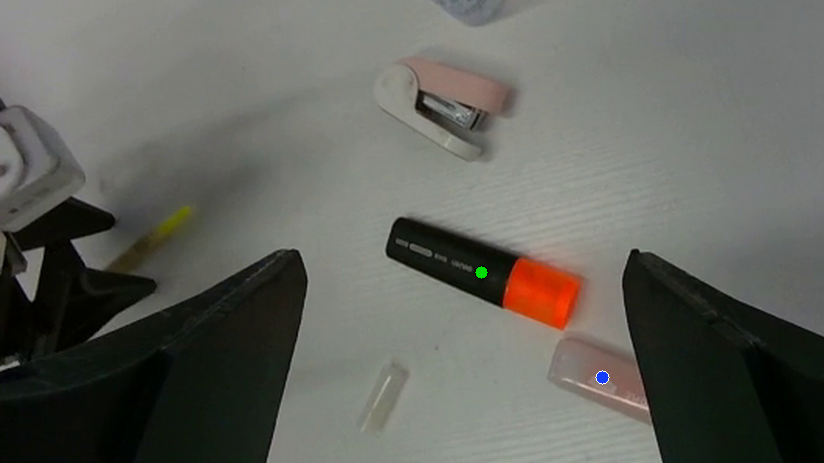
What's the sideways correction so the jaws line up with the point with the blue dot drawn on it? right by 6.7 cm
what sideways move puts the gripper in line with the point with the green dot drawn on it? right by 1.0 cm
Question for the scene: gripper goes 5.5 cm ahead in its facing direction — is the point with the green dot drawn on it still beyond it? yes
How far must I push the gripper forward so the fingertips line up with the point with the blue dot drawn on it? around 3.8 cm
